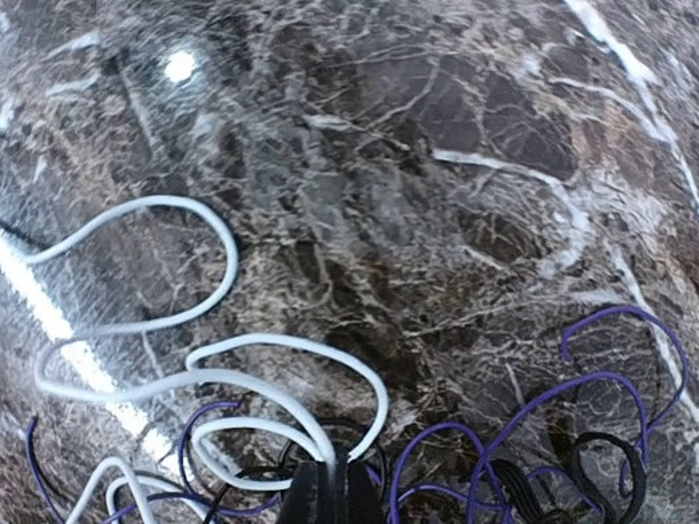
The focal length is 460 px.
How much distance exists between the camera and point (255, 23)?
13.2cm

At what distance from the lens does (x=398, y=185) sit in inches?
5.23

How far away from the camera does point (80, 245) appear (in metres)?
0.135

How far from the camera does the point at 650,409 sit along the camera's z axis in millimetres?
134

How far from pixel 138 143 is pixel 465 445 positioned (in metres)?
0.143

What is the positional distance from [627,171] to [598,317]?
49mm

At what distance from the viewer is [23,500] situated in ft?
0.460

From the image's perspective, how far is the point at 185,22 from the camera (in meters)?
0.132

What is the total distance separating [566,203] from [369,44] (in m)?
0.079

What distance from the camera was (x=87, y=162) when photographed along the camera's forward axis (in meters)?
0.134

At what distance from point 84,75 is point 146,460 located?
137 mm

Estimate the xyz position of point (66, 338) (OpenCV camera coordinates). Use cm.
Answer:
(-9.8, 2.8, 13.7)

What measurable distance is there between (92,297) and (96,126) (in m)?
0.058

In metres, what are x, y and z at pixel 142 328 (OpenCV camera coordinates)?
(-0.066, 0.022, 0.136)

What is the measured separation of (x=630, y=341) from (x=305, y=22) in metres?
0.149

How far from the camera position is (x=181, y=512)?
138mm

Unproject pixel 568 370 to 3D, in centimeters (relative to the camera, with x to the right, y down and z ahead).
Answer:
(7.1, 3.5, 13.4)

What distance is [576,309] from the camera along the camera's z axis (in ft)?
0.437
